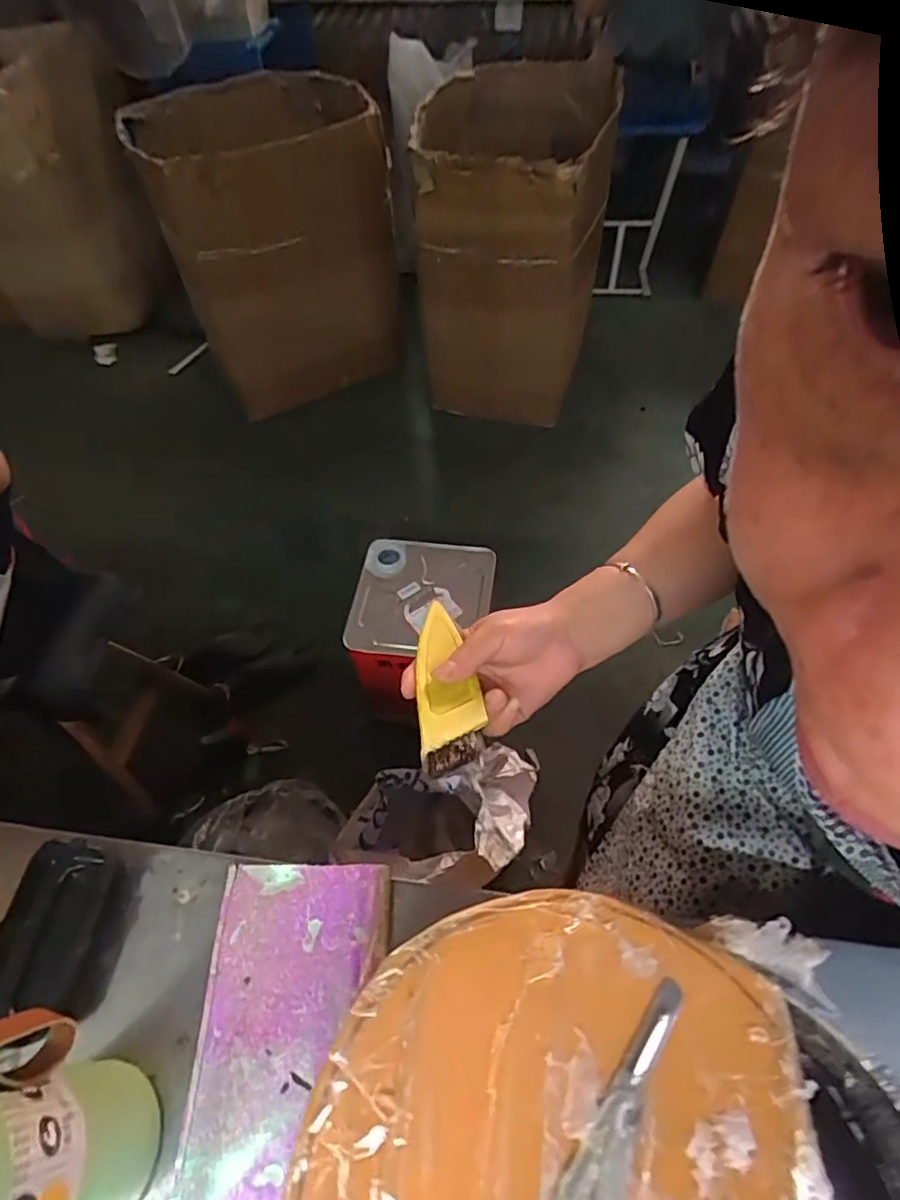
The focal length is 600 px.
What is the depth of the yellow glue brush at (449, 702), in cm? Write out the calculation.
Edge pixels: (436, 600), (453, 773)
Real span across the view ≈ 12.2 cm
Span in the image = √((453 - 436)² + (773 - 600)²) = 174 px
Distance = focal length · real span / span in the image = 600 · 12.2 / 174 = 42.1 cm
